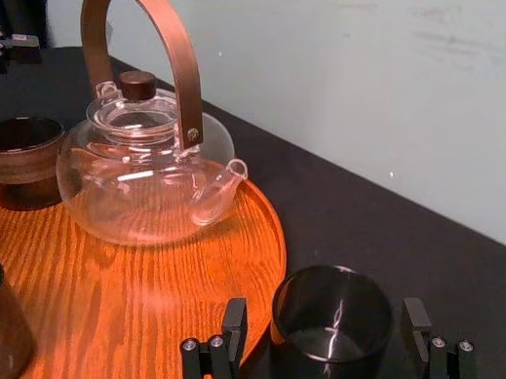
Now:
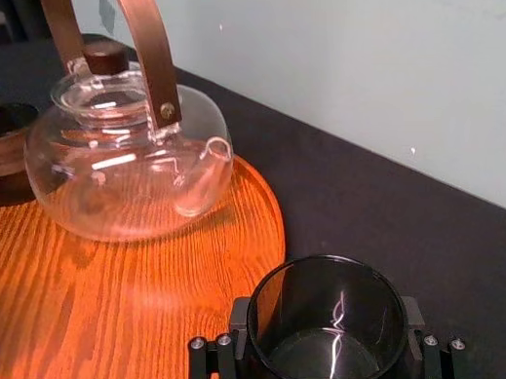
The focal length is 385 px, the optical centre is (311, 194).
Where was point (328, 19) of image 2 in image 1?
[321, 57]
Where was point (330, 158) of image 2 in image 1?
[319, 178]
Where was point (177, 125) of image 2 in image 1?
[198, 146]
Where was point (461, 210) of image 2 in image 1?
[432, 228]
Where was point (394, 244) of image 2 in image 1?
[376, 254]
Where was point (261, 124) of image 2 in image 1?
[256, 144]
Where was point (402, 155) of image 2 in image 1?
[381, 178]
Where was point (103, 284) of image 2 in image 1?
[126, 282]
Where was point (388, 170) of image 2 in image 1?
[370, 191]
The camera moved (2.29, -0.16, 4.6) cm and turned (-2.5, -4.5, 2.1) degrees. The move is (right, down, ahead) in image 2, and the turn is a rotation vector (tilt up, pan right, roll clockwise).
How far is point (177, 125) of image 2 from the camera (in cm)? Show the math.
Match in image 1: (198, 146)
Lens distortion: small
Without the rotation = (198, 146) rotated by (2.5, 4.5, -2.1) degrees = (228, 134)
Shift in x = 228 − 177 = 51 px
Pixels from centre = 228 − 311 = -83 px
Depth = (focal length × move right − pixels from centre × move ahead) / shift = (385 × 2.29 − (-83) × 4.6) / 51 = (881.65 − (-381.8)) / 51 = 1263.45 / 51 = 24.8 cm
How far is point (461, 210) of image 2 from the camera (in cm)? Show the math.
Match in image 1: (432, 228)
Lens distortion: small
Without the rotation = (432, 228) rotated by (2.5, 4.5, -2.1) degrees = (467, 207)
Shift in x = 467 − 461 = 6 px, too small to triangulate
Estimated depth ≈ 32.2 cm
